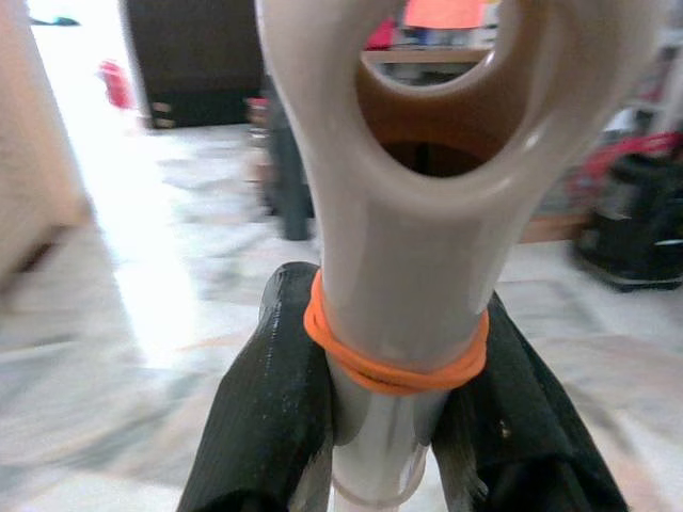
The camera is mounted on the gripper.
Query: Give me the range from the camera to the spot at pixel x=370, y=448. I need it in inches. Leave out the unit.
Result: 2.9
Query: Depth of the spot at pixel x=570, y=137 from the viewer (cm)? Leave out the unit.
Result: 5.5
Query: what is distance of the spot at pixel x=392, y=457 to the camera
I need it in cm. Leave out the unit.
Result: 7.7
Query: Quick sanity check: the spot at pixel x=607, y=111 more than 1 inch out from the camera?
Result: yes
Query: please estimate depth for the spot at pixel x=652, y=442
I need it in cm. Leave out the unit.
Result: 92.6
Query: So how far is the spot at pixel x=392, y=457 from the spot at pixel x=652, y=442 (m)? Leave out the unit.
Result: 1.129
